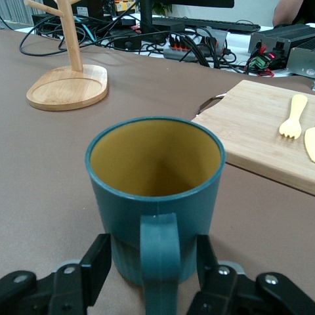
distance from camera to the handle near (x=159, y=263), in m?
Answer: Depth: 0.107 m.
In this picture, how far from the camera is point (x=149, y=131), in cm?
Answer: Its depth is about 18.0 cm.
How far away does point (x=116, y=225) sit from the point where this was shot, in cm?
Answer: Roughly 13.4 cm from the viewpoint.
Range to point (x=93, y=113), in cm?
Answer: Its depth is about 40.8 cm.
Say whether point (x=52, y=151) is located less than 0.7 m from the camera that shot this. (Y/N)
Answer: Y
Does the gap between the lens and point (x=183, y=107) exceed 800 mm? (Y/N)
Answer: N
